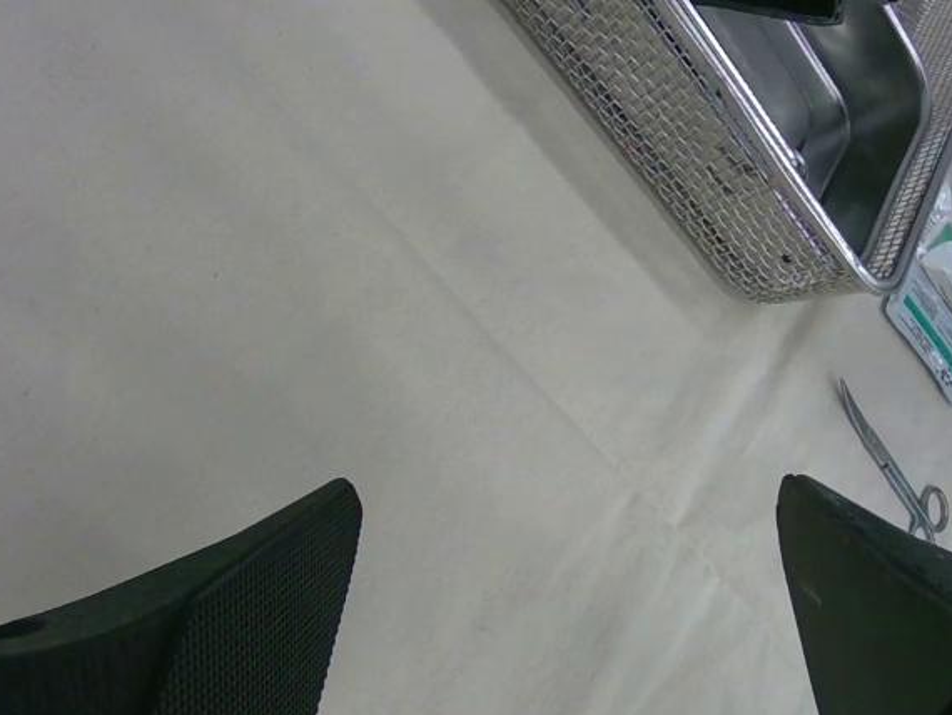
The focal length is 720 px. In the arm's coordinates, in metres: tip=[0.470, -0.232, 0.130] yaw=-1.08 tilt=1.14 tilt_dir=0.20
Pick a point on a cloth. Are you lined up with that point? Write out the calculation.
Cloth: at (268, 251)
Spot straight below the gripper: (392, 509)
Offset right in the image ≈ -0.045 m
Offset up in the image ≈ 0.076 m
Image right, in the arm's axes = (cos(yaw), sin(yaw)) = (cos(-1.08), sin(-1.08)) = (0.471, -0.882)
Image up, in the arm's axes = (-sin(yaw), cos(yaw)) = (0.882, 0.471)
Move = offset right × image right + offset up × image up = -0.045 × (0.471, -0.882) + 0.076 × (0.882, 0.471) = (0.046, 0.075) m
Target = tip + move = (0.470, -0.232) + (0.046, 0.075) = (0.516, -0.157) m
Distance to move = √(0.046² + 0.075²) = 0.088 m
Lined up (within 0.02 m)? 0.088 ≥ 0.02, so no
